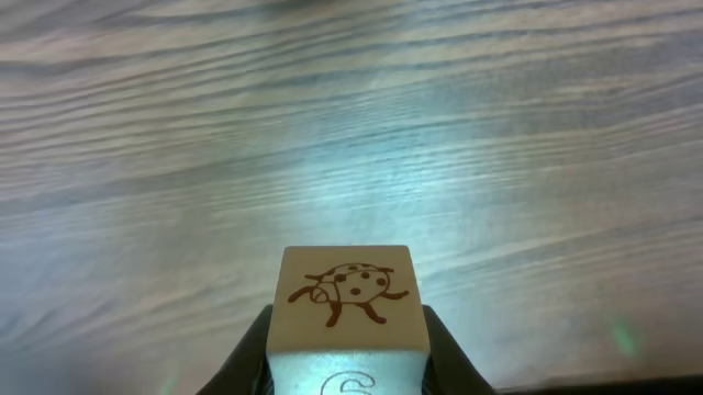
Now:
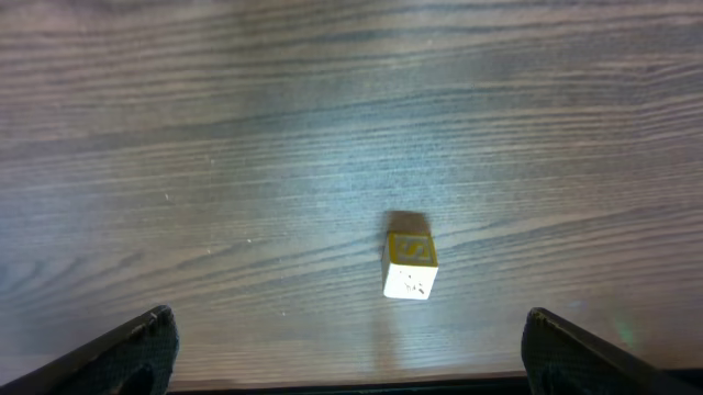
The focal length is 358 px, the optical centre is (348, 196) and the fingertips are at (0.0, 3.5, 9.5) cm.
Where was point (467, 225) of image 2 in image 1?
[440, 254]
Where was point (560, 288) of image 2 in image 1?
[547, 307]
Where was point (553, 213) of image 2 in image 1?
[528, 237]
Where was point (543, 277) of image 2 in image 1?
[526, 298]
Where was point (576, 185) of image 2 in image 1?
[548, 209]
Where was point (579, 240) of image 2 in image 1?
[559, 261]
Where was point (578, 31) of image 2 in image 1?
[530, 60]
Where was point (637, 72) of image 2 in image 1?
[598, 96]
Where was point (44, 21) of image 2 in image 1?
out of view
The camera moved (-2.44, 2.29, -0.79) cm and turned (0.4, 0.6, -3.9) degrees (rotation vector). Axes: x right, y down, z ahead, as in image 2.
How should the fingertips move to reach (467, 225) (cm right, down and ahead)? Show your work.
In image 1: (440, 254)
Lens distortion: small
Corrected for the turn = (440, 254) rotated by (-0.4, -0.6, 3.9) degrees = (432, 262)
Shift in y = 262 - 225 = 37 px
Pixels from centre = 262 - 196 = 66 px
Depth = (focal length * move down - pixels from centre * move ahead) / shift = (358 * 2.29 - 66 * (-0.79)) / 37 = (819.82 - (-52.14)) / 37 = 871.96 / 37 = 23.6 cm
Right of the camera = (x - centre x) * depth / focal length = (467 - 348) * 23.6 / 358 = 7.8 cm
Down from the camera = (y - centre y) * depth / focal length = (225 - 196) * 23.6 / 358 = 1.9 cm
From the fingertips = (right, down, depth) - fingertips = (7.8, 1.9, 23.6) - (0.0, 3.5, 9.5) = (7.8, -1.6, 14.1) cm
Is that point where the fingertips would close? no
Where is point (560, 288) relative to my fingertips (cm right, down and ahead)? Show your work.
In image 1: (547, 307)
Lens distortion: small
Corrected for the turn = (547, 307) rotated by (-0.4, -0.6, 3.9) degrees = (535, 322)
Shift in y = 322 - 288 = 34 px
Pixels from centre = 322 - 196 = 126 px
Depth = (focal length * move down - pixels from centre * move ahead) / shift = (358 * 2.29 - 126 * (-0.79)) / 34 = (819.82 - (-99.54)) / 34 = 919.36 / 34 = 27.0 cm
Right of the camera ≈ 16.2 cm
Down from the camera ≈ 7.1 cm
From the fingertips = (right, down, depth) - fingertips = (16.2, 7.1, 27.0) - (0.0, 3.5, 9.5) = (16.2, 3.6, 17.5) cm
Is that point where the fingertips would close? no
